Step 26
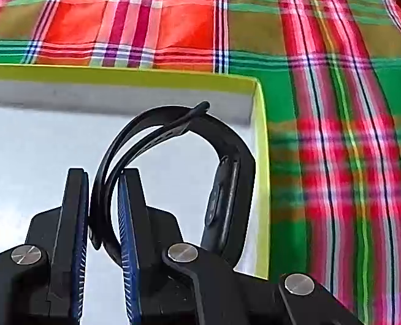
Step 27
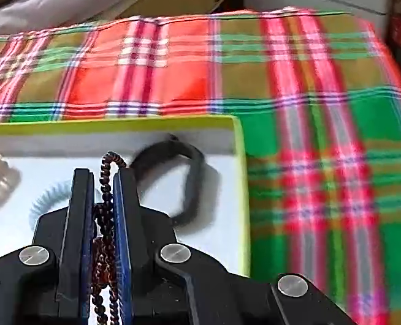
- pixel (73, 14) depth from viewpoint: 22.4 in
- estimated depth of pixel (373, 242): 8.8 in
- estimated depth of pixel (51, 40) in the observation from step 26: 9.9 in
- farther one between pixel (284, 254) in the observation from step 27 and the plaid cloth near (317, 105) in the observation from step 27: the plaid cloth near (317, 105) in the observation from step 27
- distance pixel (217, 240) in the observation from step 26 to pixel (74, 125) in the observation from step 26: 5.2 in
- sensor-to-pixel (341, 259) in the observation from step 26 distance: 7.2 in
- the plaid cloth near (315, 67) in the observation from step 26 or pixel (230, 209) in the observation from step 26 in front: pixel (230, 209) in the observation from step 26
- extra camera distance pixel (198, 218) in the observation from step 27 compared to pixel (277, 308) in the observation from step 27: 6.7 in
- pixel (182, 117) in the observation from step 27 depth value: 10.1 in
